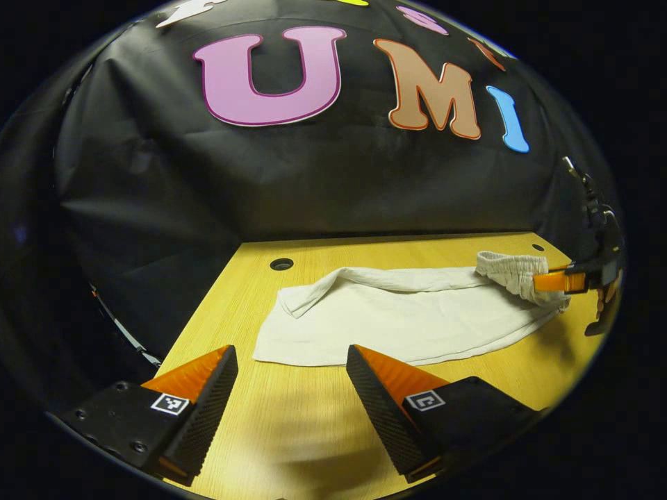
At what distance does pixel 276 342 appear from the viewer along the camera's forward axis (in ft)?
0.910

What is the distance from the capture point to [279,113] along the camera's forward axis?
33.9cm

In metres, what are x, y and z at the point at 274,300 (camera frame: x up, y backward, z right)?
(-0.102, -0.373, -0.102)

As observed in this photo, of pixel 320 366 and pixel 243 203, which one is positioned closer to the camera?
pixel 320 366

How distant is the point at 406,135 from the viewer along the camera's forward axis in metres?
0.419

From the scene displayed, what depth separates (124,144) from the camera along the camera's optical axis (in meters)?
0.258

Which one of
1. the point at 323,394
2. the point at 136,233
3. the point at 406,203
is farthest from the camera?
the point at 406,203

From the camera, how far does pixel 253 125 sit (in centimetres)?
34.5

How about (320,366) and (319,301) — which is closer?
(320,366)

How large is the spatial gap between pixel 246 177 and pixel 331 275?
0.288 metres

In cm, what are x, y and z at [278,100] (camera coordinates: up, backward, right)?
(32.3, -32.1, -8.6)

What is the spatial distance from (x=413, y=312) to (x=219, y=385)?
12.06 inches

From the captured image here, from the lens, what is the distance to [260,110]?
1.074 ft

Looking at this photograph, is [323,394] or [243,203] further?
[243,203]

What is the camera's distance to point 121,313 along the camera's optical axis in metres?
0.370

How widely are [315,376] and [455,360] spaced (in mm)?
192

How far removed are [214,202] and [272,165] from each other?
170 millimetres

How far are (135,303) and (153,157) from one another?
16.93 inches

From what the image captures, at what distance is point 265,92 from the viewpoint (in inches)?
12.02

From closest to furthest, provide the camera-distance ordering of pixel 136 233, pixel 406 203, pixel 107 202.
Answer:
pixel 107 202, pixel 136 233, pixel 406 203

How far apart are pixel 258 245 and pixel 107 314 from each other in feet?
1.675

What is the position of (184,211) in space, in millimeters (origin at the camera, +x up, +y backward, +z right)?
(105, -418, -336)

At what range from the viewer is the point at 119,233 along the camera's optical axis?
0.319 meters
